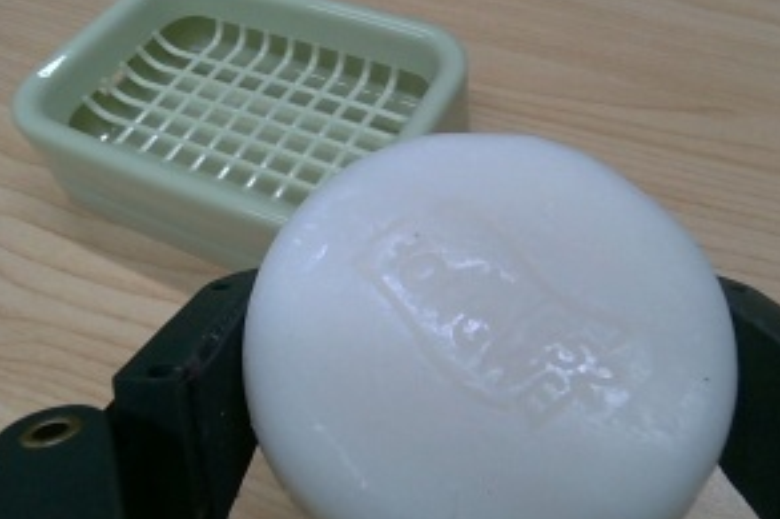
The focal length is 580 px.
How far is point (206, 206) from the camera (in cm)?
14.7
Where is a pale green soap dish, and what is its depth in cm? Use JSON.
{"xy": [238, 81], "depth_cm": 19.1}
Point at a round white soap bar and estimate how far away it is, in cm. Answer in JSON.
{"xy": [491, 355], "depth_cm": 6.9}
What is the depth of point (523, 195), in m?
0.08
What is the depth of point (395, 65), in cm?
18.2
